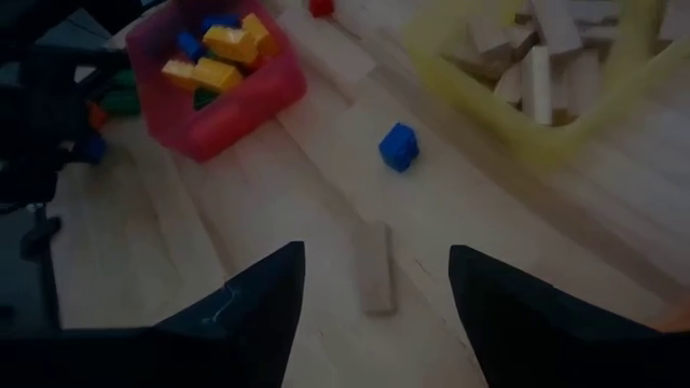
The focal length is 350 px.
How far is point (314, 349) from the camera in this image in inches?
11.50

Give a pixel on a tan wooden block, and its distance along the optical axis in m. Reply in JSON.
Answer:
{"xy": [376, 271], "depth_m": 0.292}

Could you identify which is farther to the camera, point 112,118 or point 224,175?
point 112,118

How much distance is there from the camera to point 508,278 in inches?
3.12

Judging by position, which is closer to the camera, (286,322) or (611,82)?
(286,322)

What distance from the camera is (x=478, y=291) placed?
8.7 centimetres

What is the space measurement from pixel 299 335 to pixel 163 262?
0.187 m

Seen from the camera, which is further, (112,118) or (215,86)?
(112,118)

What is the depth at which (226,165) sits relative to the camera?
41.8cm

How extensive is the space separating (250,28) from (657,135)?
18.08 inches

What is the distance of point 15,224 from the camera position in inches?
19.52

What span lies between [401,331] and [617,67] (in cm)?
30.5

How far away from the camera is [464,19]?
36.9cm

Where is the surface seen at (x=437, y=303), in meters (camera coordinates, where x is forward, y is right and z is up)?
(0.278, 0.071, -0.086)

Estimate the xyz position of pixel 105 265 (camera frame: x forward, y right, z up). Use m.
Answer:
(0.409, -0.286, -0.082)

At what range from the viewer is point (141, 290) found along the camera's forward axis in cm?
37.5

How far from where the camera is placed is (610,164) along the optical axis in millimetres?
283

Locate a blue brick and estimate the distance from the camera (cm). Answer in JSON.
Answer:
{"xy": [398, 146], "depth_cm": 31.5}

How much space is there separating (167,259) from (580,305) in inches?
15.80
